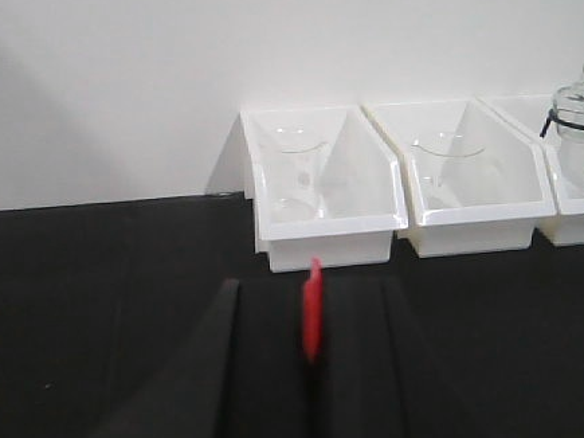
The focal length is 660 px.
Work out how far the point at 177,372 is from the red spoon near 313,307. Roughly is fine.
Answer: Roughly 2 cm
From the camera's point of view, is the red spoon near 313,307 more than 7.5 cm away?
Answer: Yes
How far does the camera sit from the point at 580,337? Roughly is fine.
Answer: Roughly 60 cm
